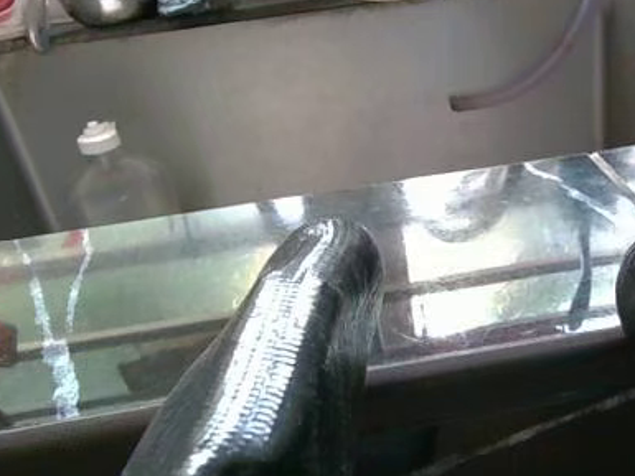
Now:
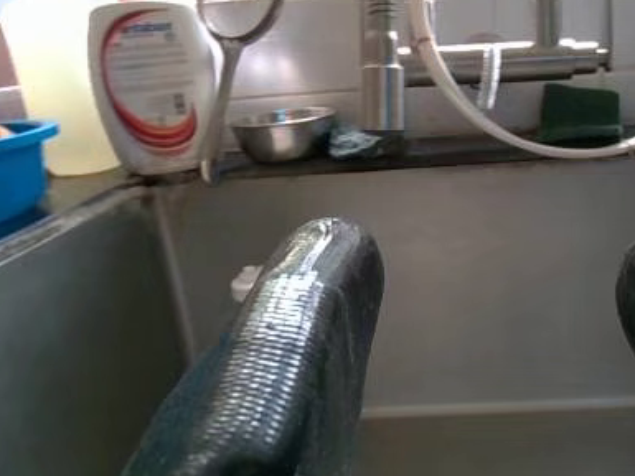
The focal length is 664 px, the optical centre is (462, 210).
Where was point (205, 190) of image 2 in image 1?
[36, 57]
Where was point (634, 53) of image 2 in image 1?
out of view
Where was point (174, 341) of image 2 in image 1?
[29, 208]
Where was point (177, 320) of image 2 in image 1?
[29, 188]
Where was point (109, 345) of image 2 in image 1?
out of view
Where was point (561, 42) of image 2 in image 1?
out of view
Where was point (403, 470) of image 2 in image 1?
hidden
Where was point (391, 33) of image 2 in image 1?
out of view
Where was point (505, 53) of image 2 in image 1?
out of view
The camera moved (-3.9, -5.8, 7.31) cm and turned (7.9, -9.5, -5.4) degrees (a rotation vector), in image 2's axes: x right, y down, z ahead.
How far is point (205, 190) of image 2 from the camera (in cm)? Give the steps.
Same point in image 1: (36, 57)
Lens distortion: small
Corrected for the turn = (36, 57) rotated by (-7.9, 9.5, 5.4) degrees = (195, 129)
Parallax in y = 129 - 190 = -61 px
Pixels from centre = 129 - 210 = -81 px
Depth = (focal length · move down - pixels from centre · move ahead) / parallax = (664 · (-5.8) - (-81) · 7.31) / (-61) = (-3851.2 - (-592.11)) / (-61) = -3259.09 / (-61) = 53.4 cm
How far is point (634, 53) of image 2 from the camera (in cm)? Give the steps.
Same point in image 1: out of view, so can't triangulate
Depth ≈ 53.9 cm
